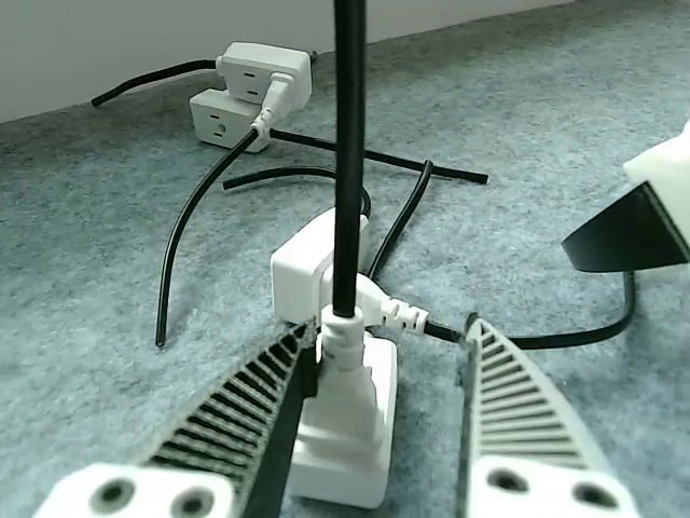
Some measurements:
What's the distance between the plug at 384,309 and the white socket block at 306,266? Answer in a sentence.
The actual distance between the plug at 384,309 and the white socket block at 306,266 is close to 1.2 inches.
What's the distance between pixel 46,336 and pixel 664,42? Answer in a sentence.
The actual distance between pixel 46,336 and pixel 664,42 is close to 21.1 inches.
What's the distance between pixel 122,121 and pixel 505,177? Answer in a sentence.
The actual distance between pixel 122,121 and pixel 505,177 is close to 10.5 inches.
